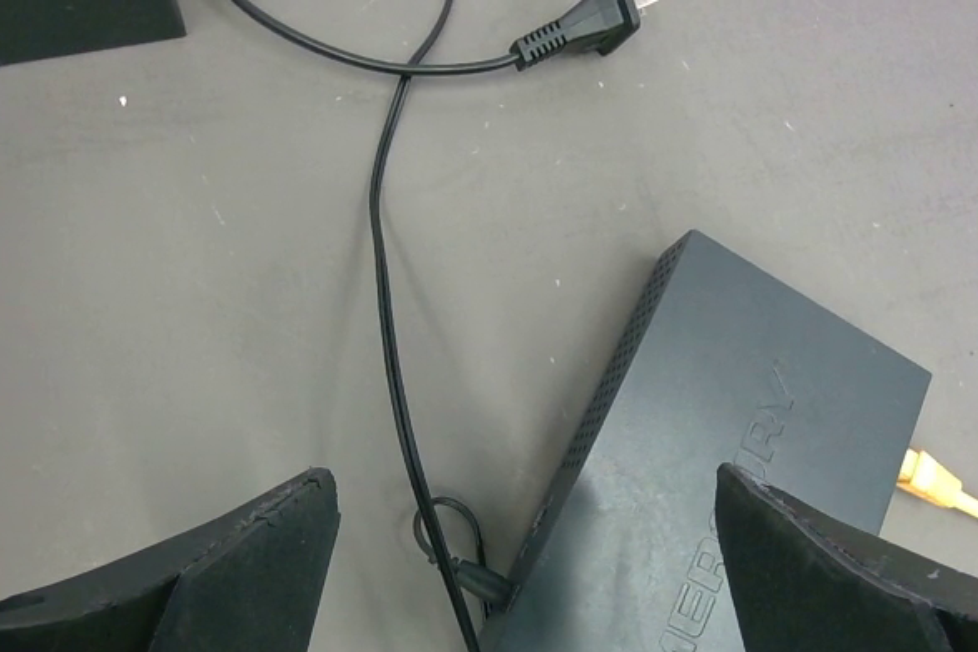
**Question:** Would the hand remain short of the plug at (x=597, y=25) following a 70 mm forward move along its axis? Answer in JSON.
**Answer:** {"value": true}

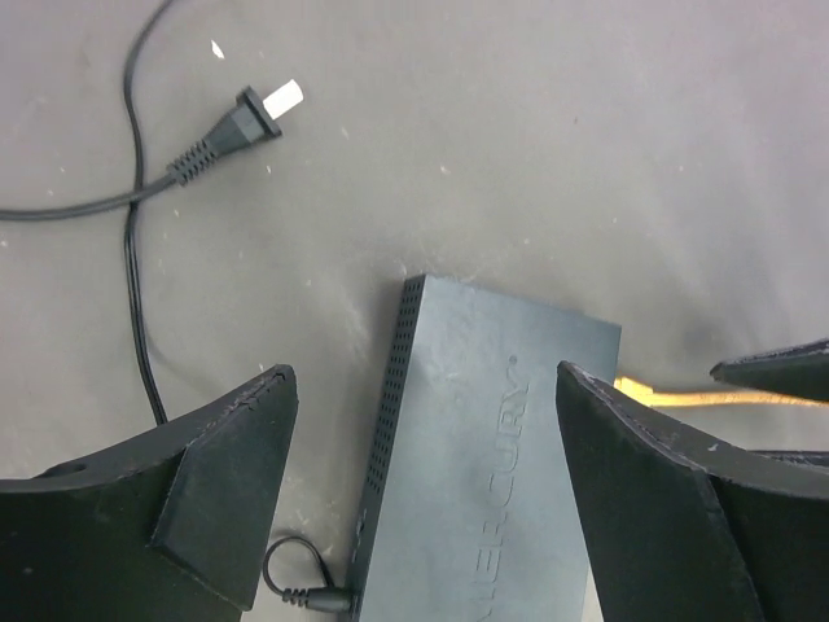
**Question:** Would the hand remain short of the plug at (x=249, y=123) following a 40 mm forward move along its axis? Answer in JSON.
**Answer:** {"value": true}

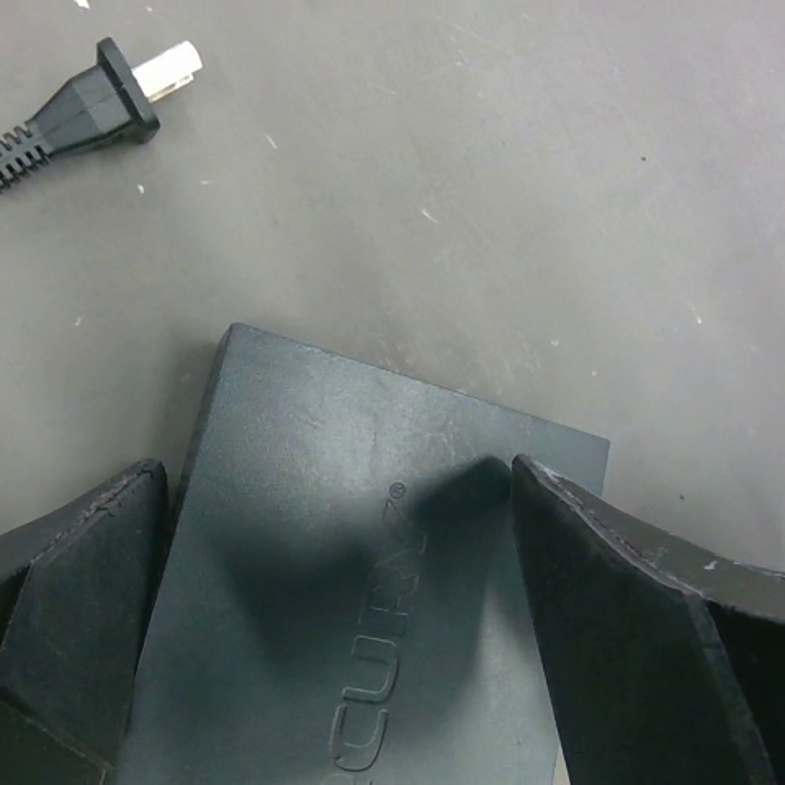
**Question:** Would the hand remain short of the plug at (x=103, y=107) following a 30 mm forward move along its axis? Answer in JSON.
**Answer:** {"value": true}

